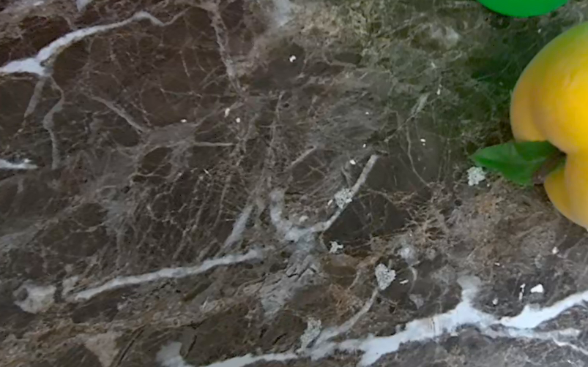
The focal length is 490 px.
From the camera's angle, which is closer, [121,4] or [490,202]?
[490,202]

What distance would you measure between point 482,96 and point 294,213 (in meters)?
0.107

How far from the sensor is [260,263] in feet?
0.756

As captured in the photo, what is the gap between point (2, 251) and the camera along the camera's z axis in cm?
24.8

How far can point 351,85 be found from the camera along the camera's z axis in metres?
0.244

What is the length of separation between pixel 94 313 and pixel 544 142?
0.204 metres

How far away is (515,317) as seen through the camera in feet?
0.684

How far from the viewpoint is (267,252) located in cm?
23.1

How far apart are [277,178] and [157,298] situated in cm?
7.2

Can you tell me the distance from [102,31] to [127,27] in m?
0.012

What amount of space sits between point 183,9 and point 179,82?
0.120 feet

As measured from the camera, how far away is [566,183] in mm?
180

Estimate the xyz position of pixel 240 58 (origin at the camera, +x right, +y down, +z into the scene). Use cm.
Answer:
(-2.3, -5.7, 25.4)

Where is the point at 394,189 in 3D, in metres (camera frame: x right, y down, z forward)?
(0.049, 0.003, 0.230)

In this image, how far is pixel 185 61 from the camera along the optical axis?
258 mm

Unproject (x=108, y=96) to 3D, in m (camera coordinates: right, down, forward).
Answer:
(-0.084, -0.038, 0.258)

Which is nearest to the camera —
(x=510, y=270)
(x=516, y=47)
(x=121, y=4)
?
(x=510, y=270)

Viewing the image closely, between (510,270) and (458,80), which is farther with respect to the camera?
(458,80)

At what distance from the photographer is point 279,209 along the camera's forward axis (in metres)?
0.235

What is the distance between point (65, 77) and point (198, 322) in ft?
0.419

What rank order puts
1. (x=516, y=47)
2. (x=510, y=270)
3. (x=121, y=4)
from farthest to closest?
(x=121, y=4) → (x=516, y=47) → (x=510, y=270)

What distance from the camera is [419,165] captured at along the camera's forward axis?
230mm

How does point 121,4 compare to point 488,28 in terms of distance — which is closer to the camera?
point 488,28
